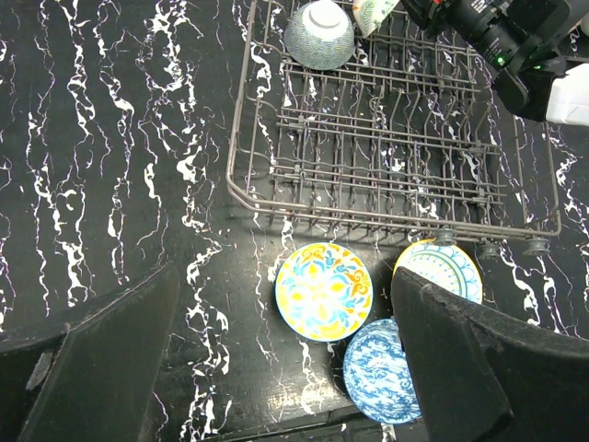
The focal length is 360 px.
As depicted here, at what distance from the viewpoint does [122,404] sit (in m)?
0.096

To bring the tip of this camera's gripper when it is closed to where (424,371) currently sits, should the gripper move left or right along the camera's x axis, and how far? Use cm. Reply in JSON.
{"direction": "right", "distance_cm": 4.5}

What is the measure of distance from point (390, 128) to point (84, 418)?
0.569m

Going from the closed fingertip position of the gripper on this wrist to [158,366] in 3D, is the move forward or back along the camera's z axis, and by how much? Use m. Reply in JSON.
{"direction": "back", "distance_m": 0.023}

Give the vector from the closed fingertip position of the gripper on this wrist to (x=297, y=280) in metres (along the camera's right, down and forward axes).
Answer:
(0.015, 0.057, 0.333)

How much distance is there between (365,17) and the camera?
1.802 feet

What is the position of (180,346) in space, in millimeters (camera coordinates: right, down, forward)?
(-136, 157, 457)

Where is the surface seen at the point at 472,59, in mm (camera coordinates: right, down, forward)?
(325, -289, 627)

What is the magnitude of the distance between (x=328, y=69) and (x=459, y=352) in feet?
1.812

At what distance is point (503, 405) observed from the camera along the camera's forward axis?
0.074 m

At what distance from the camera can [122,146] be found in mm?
514

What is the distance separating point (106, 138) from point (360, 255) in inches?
15.78

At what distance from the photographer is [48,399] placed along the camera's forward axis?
2.56 inches

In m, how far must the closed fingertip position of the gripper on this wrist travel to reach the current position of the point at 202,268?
0.356

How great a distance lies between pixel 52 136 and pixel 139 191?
0.149 m

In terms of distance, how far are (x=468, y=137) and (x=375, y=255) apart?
0.263 m

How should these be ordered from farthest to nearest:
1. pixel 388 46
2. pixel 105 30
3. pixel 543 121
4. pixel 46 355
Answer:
pixel 388 46
pixel 105 30
pixel 543 121
pixel 46 355

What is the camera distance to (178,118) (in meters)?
0.535

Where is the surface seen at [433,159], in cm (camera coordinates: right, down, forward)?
(23.1, -10.1, 56.8)

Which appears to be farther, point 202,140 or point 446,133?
point 446,133

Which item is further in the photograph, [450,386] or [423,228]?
[423,228]

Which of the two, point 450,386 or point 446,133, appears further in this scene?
point 446,133

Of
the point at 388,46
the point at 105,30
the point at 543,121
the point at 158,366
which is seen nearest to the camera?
the point at 158,366

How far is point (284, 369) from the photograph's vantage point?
0.465 metres

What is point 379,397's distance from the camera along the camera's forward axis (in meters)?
0.452

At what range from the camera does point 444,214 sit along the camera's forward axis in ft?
1.794

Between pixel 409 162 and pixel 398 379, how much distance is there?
0.316m
